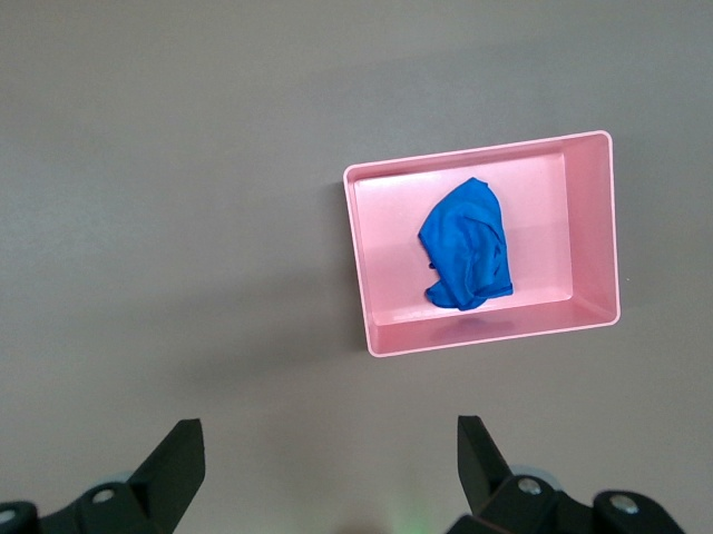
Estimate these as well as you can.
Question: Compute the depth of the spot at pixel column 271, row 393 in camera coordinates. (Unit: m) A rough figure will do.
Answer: 0.66

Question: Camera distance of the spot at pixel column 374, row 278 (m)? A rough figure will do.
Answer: 0.63

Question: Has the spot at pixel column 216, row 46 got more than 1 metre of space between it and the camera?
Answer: no

